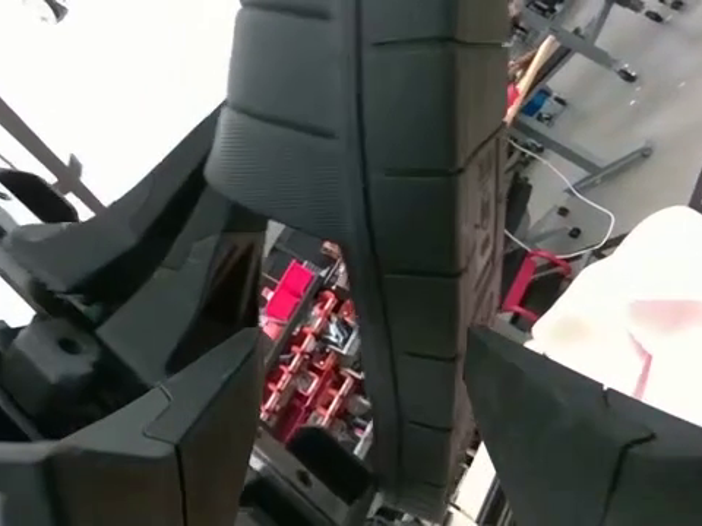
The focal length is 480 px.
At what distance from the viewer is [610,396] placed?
7.3cm

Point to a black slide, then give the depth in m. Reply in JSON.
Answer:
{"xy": [388, 174], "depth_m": 0.102}

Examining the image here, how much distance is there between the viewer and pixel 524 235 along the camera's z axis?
294.4cm

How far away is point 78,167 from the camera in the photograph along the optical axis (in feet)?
6.193

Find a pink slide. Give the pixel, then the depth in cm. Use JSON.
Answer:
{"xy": [666, 306], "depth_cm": 27.4}

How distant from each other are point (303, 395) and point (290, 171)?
215.0 centimetres

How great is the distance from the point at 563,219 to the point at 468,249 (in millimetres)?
3305

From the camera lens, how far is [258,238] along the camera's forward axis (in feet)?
0.485

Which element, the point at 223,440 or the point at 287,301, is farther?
the point at 287,301

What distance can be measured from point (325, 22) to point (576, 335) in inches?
12.79

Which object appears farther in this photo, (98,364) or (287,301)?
(287,301)

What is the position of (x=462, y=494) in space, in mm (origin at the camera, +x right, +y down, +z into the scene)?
(171, 357, 739)

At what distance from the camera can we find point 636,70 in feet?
10.819

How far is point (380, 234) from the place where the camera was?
110 mm

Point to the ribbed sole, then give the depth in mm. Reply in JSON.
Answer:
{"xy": [410, 336], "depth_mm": 124}

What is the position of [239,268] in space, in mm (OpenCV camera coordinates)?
(-35, 2, 144)

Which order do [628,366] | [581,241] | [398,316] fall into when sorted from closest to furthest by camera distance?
1. [398,316]
2. [628,366]
3. [581,241]

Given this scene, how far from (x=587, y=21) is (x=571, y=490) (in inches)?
170.18

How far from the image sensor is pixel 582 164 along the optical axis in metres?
3.007

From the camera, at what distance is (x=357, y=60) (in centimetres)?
9.4
